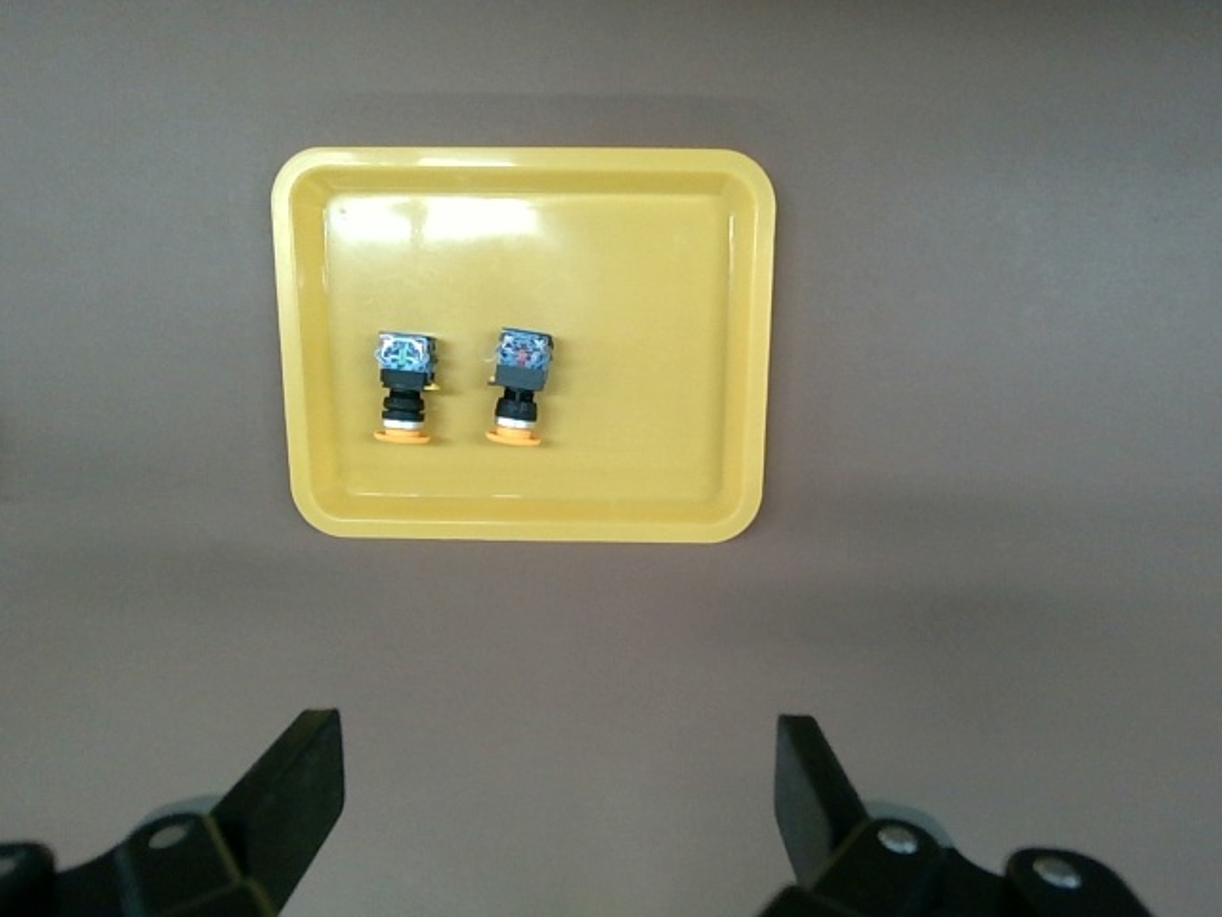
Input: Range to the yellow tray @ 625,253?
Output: 20.2 in
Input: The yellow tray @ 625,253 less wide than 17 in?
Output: yes
